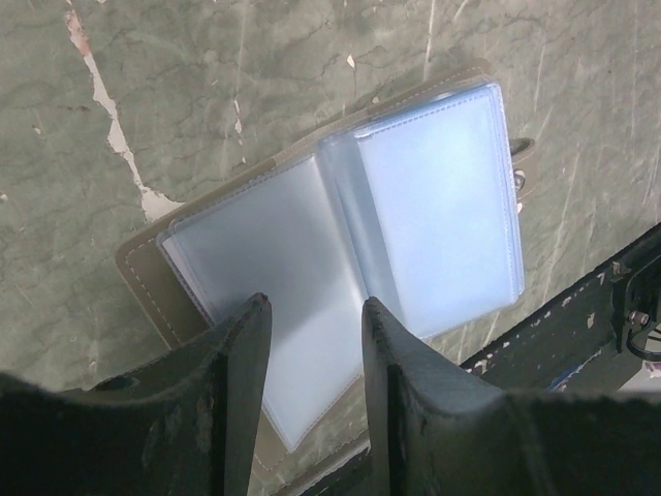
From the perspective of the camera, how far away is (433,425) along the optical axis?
1.87 inches

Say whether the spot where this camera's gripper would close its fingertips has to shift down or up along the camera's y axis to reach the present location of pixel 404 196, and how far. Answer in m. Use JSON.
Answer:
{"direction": "up", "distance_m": 0.037}

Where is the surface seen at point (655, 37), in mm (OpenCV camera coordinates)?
(198, -128, 268)

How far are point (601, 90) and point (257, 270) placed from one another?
8.87 inches

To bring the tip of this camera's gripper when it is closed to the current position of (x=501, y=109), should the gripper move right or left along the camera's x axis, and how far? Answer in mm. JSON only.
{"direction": "right", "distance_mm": 68}

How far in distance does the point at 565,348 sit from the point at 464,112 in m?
0.214

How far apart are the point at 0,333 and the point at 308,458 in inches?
5.23

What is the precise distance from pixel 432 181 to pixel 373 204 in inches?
0.94

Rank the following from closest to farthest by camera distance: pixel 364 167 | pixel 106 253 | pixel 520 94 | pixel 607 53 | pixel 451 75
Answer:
pixel 106 253 < pixel 364 167 < pixel 451 75 < pixel 520 94 < pixel 607 53

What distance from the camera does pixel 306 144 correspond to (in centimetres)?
16.1

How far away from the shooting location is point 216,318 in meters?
0.156

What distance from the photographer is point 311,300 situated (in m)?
0.176

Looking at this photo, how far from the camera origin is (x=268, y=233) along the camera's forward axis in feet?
0.522

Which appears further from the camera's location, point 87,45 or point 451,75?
point 451,75

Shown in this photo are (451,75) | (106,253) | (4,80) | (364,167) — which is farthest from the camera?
(451,75)

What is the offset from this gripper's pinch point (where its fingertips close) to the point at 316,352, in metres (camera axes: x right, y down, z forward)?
(-0.001, 0.025, 0.034)

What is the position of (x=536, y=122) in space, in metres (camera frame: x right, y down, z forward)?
(0.106, -0.064, 0.228)

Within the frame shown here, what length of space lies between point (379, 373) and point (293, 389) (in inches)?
3.84

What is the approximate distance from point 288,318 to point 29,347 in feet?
0.274

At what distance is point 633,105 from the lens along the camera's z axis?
10.79 inches

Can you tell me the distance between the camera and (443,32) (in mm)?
182

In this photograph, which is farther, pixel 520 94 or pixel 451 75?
pixel 520 94

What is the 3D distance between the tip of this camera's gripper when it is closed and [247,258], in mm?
29

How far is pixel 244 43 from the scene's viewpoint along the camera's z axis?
0.141 metres

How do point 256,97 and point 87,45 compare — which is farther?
point 256,97

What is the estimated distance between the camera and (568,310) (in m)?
0.291

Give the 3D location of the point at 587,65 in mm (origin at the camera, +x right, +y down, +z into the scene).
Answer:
(139, -98, 238)
